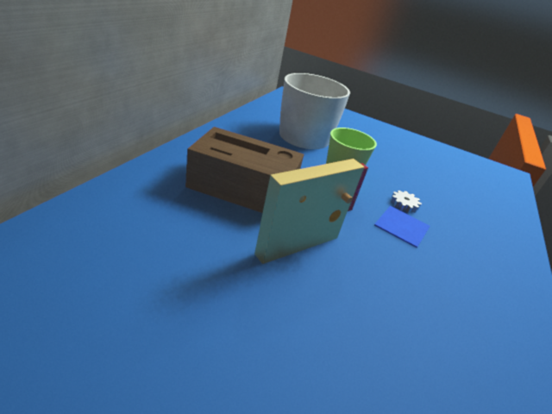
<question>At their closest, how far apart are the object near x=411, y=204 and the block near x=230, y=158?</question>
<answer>197 millimetres</answer>
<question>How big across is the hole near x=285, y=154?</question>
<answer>29 millimetres</answer>
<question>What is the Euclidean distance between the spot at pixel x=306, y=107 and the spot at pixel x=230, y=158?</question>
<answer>272 millimetres</answer>
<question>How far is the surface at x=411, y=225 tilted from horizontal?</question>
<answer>0 degrees</answer>
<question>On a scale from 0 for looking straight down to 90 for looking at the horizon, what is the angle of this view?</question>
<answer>54 degrees</answer>
